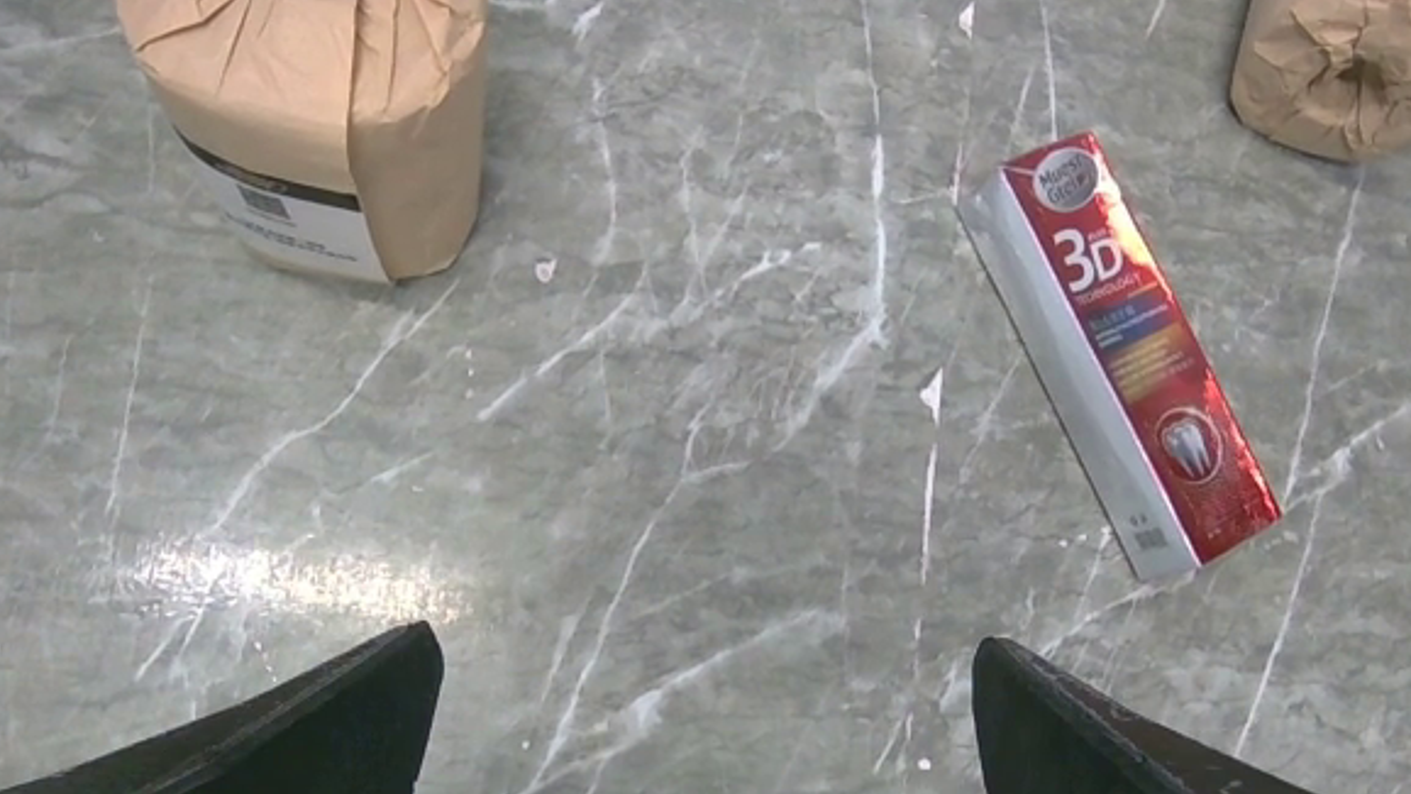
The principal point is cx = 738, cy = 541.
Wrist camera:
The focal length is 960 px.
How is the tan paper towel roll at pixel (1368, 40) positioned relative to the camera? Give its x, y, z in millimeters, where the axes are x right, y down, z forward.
(286, -228, 430)
